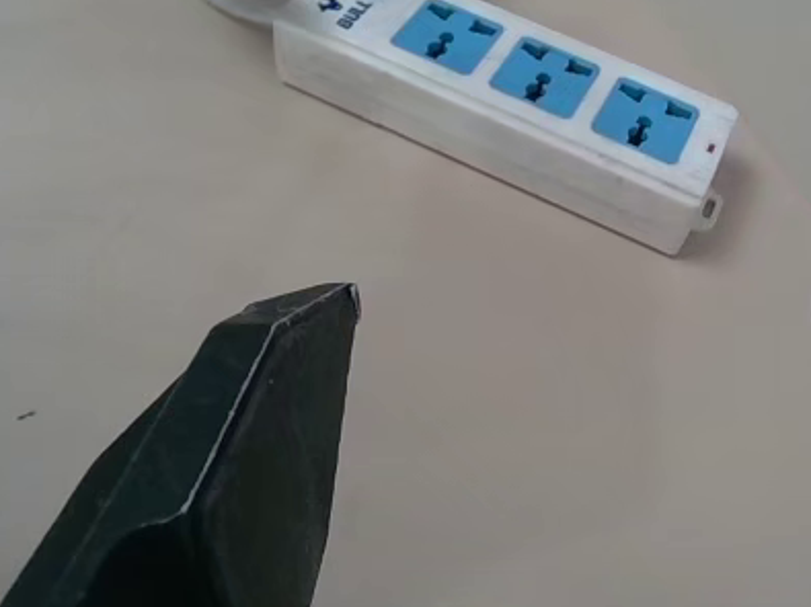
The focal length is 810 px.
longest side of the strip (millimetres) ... 180
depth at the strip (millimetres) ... 312
